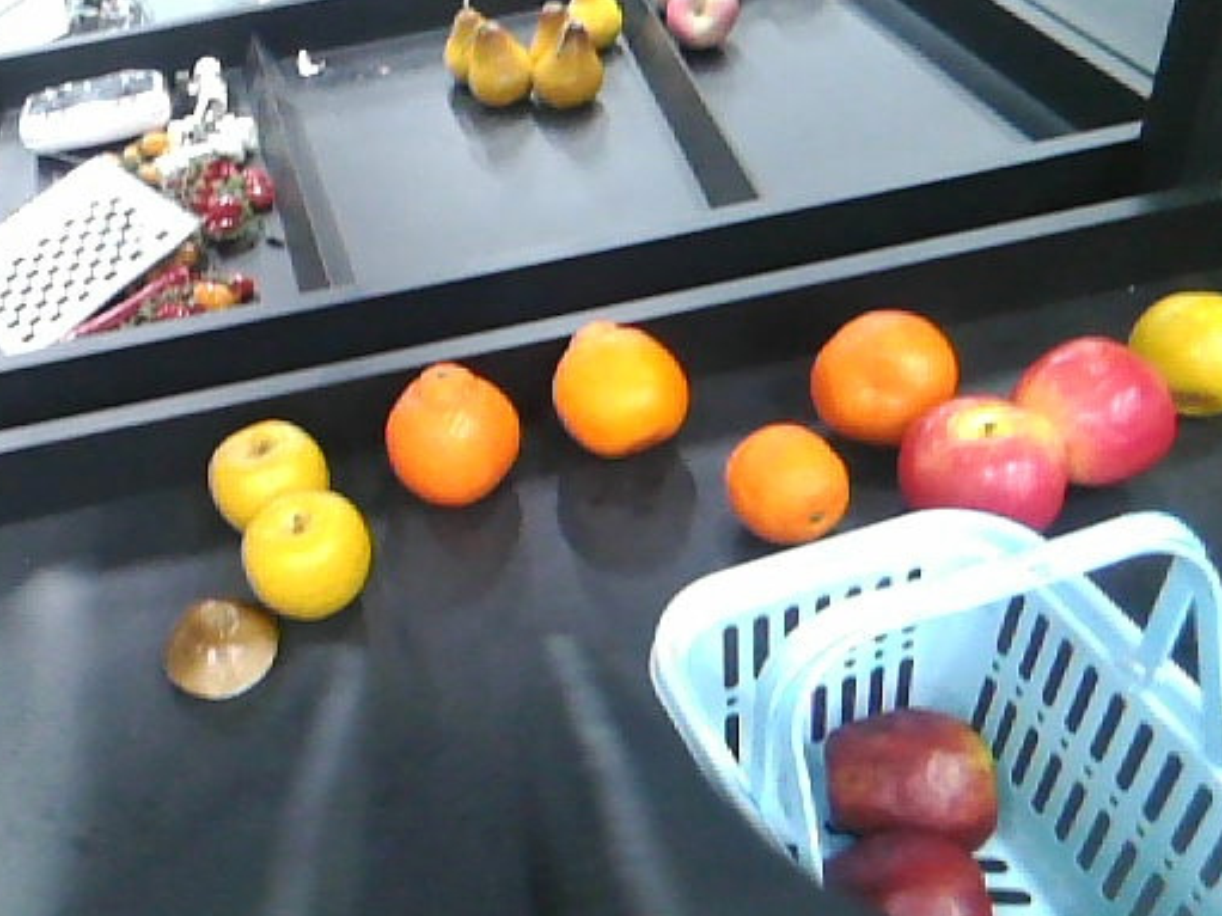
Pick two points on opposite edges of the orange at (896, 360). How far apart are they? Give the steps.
Actual span ≈ 9.4 cm
Edge pixels: (831, 426), (934, 323)
Span in the image = √((934 − 831)² + (426 − 323)²) = 146 px
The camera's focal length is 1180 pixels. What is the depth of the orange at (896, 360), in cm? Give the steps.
Distance from the camera = focal length × actual span ÷ span in the image = 1180 × 9.4 ÷ 146 = 76.0 cm
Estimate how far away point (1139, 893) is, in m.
0.53
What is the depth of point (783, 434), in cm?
75.2
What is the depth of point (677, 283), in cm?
97.4
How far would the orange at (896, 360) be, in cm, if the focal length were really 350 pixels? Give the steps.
Distance from the camera = focal length × actual span ÷ span in the image = 350 × 9.4 ÷ 146 = 22.5 cm
